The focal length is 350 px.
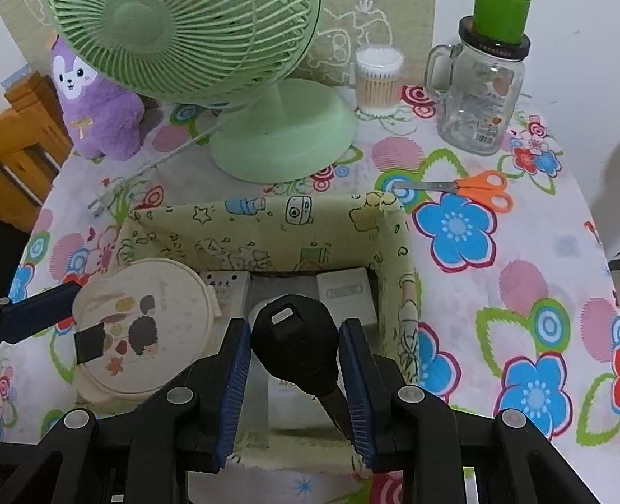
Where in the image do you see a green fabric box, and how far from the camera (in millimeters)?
(387, 218), 208 millimeters

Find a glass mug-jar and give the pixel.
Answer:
(479, 100)

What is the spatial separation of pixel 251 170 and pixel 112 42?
204 millimetres

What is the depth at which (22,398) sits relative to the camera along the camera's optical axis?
25.5 centimetres

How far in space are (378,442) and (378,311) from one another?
0.177 meters

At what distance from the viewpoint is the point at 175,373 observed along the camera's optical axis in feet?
0.424

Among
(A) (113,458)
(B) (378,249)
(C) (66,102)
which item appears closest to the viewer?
(A) (113,458)

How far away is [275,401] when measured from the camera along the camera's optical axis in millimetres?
214

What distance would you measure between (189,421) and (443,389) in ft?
0.722

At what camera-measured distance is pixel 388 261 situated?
0.216 metres

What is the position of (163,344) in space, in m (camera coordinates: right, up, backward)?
(-0.064, -0.041, -0.137)

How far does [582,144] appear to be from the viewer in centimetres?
47.1

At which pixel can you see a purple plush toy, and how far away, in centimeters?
(101, 111), 34.7 centimeters

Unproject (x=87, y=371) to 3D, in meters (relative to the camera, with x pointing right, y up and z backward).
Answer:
(-0.101, -0.056, -0.127)

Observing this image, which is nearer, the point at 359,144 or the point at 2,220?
the point at 359,144

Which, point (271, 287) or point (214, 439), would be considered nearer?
point (214, 439)

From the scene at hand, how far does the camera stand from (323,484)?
21.2 cm

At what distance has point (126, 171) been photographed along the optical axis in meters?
0.398

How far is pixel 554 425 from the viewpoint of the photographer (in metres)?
0.204

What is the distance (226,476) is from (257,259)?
174 mm
